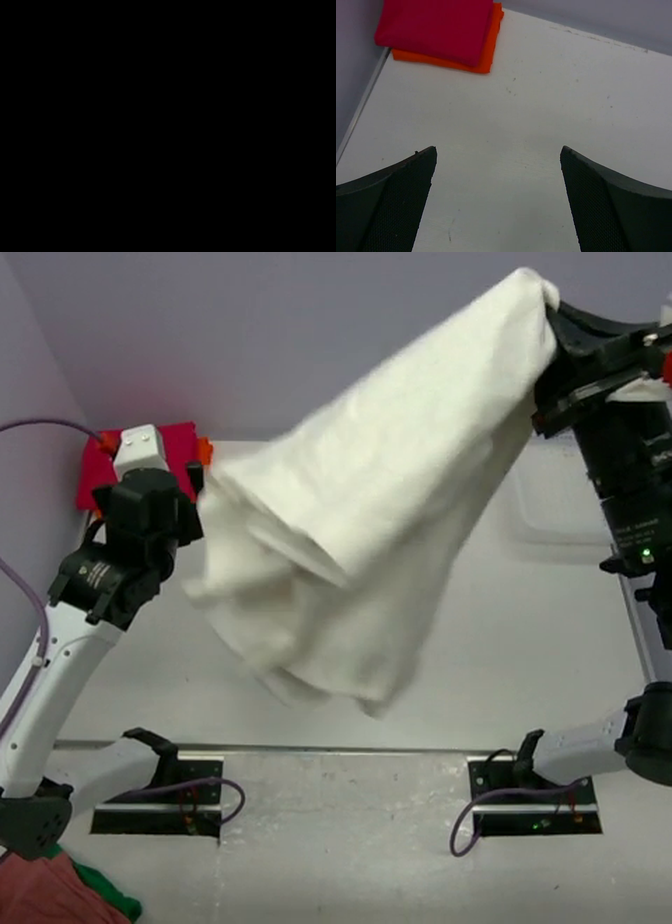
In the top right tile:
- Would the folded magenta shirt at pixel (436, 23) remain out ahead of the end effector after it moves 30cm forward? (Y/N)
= Y.
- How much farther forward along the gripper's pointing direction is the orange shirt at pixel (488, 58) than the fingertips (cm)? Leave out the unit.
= 37.0
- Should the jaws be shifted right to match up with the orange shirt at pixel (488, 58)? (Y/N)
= N.
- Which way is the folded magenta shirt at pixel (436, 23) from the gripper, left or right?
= left
